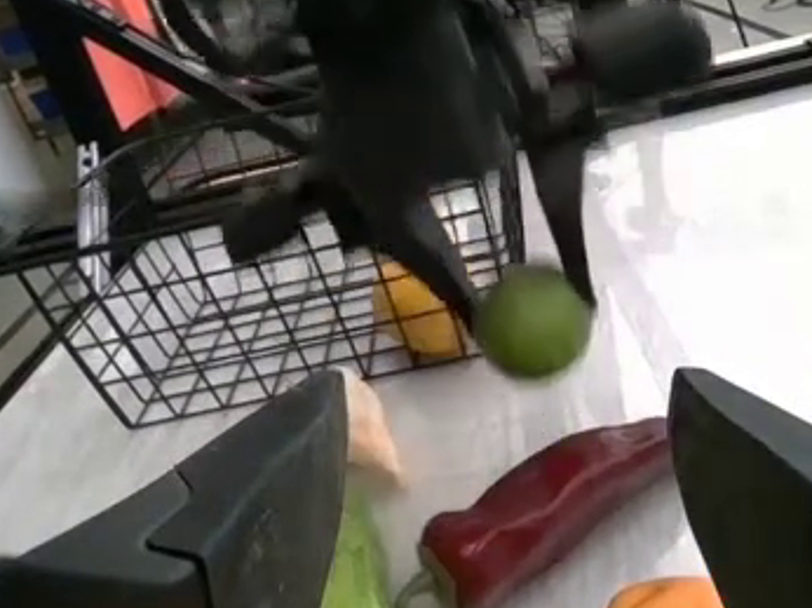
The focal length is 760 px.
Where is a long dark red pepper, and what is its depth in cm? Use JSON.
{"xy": [536, 512], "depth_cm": 26.9}
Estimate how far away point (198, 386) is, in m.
0.47
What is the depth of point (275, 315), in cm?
52.4
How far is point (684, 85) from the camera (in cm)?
25.1
